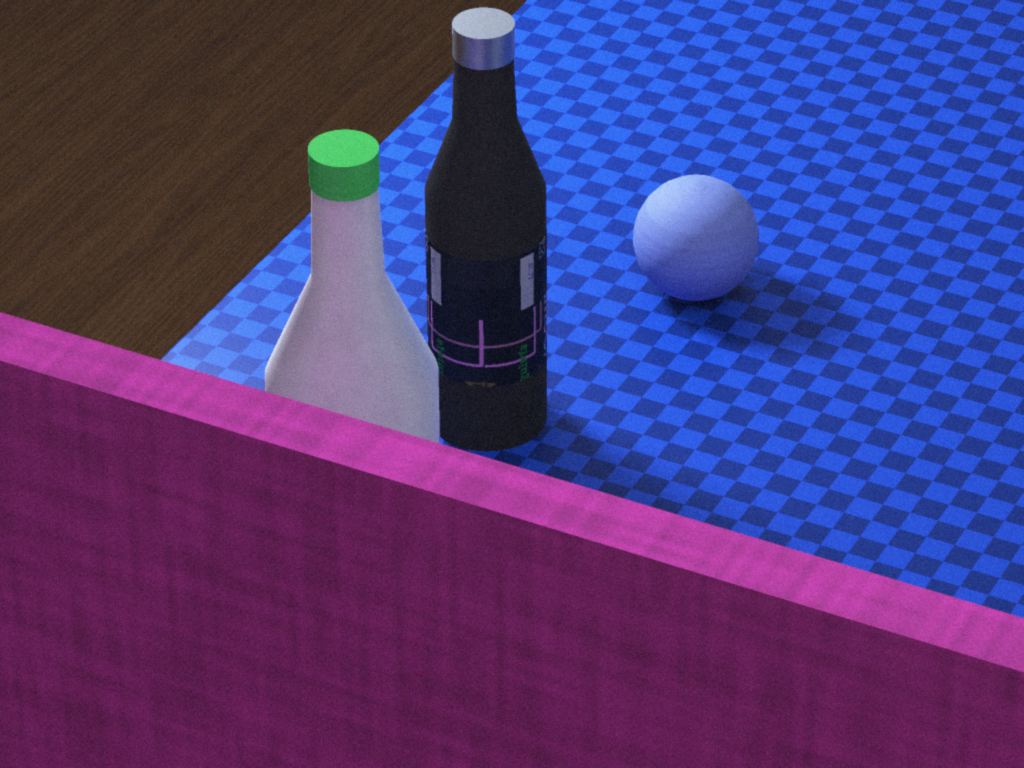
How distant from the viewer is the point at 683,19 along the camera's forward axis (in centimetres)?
234.1

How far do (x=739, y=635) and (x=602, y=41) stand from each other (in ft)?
4.392

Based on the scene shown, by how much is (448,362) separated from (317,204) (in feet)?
1.034

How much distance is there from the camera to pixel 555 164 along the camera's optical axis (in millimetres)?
2209

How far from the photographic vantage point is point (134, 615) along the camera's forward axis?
1113 mm

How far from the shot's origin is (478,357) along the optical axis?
1953mm

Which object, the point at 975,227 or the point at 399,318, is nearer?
the point at 399,318

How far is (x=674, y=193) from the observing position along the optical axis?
2.064 meters

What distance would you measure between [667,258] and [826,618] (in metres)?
1.075

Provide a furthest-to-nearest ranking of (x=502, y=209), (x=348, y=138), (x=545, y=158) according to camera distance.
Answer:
(x=545, y=158) > (x=502, y=209) > (x=348, y=138)

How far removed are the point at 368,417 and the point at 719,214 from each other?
0.417m

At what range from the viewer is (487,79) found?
1.879m

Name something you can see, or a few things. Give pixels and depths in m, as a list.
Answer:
- ball (696, 237): 2.052 m

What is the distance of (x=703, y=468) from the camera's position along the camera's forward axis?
1.973 metres

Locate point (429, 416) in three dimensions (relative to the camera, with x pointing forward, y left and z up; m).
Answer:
(1.713, 0.036, -0.014)

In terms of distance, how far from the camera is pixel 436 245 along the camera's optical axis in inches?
75.97

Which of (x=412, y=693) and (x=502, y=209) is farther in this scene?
(x=502, y=209)

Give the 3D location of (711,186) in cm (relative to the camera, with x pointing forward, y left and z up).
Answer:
(206.6, -10.5, 10.4)
